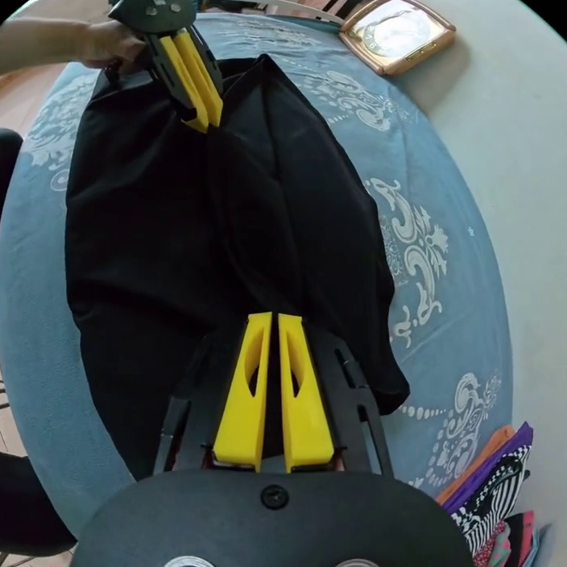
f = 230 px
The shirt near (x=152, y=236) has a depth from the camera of 0.30 metres.
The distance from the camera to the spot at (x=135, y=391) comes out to 0.23 metres.
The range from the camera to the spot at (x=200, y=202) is 0.33 metres.
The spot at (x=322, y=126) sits 0.49 metres from the camera.
